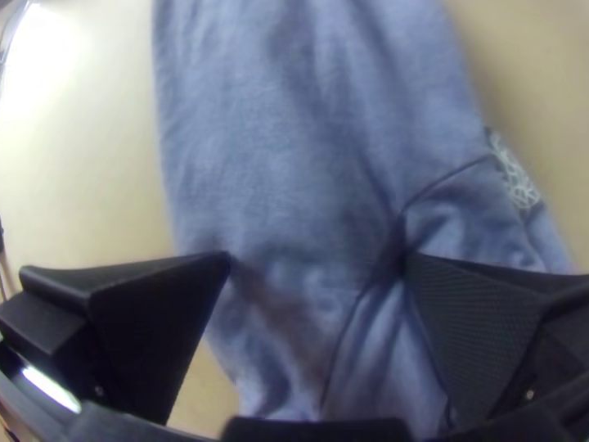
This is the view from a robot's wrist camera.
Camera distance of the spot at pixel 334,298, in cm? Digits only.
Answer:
10.4
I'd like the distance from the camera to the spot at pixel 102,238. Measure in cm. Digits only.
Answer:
14.5
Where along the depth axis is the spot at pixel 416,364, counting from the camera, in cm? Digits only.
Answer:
9.7
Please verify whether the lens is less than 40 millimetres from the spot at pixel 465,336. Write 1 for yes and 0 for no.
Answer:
0
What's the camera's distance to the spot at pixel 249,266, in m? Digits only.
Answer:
0.110
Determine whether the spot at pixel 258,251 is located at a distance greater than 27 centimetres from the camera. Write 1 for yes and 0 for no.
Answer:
0
